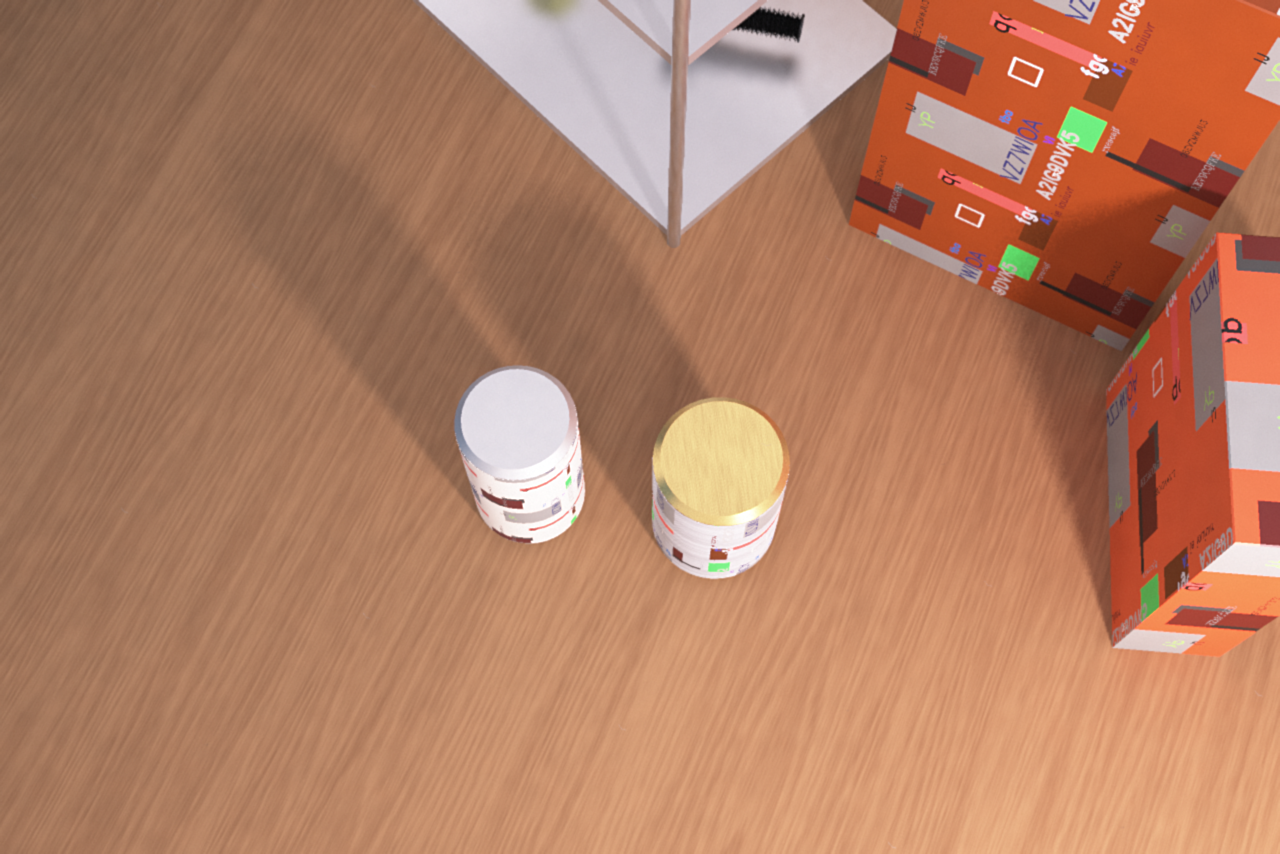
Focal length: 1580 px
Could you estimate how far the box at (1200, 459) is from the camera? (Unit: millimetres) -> 788 mm, roughly.
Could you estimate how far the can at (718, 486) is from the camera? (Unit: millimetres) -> 842 mm, roughly.
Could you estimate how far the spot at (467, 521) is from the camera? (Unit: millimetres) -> 951 mm, roughly.
